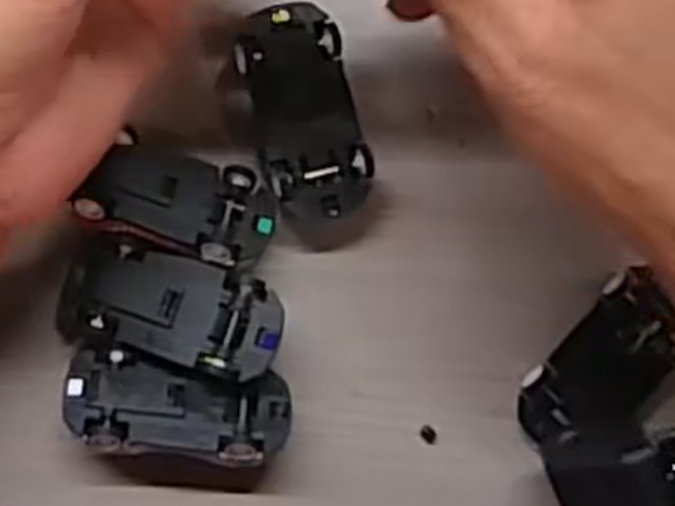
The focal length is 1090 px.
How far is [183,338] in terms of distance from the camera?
31.4cm

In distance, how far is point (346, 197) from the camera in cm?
32.9

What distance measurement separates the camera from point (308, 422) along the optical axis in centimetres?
33.9

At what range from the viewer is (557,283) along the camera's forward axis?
348mm

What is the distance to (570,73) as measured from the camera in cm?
24.6

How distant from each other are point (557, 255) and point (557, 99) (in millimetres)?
107

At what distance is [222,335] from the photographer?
1.030 feet

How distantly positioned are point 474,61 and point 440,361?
0.123 metres

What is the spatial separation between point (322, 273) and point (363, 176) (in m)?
0.034

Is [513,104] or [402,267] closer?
[513,104]

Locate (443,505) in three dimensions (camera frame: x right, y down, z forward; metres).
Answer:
(0.031, 0.076, 0.343)

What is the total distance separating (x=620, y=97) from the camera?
24.6 cm

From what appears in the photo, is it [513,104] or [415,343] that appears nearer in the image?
[513,104]

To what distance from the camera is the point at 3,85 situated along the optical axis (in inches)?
9.37

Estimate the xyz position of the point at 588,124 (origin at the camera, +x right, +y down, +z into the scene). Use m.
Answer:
(0.055, -0.029, 0.250)

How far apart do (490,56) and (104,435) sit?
15.0cm

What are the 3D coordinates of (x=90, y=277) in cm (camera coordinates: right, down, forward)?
(-7.4, 0.7, 31.8)

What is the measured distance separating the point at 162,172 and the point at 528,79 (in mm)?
119

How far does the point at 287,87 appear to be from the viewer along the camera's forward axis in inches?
12.79

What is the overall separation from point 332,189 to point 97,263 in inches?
2.90
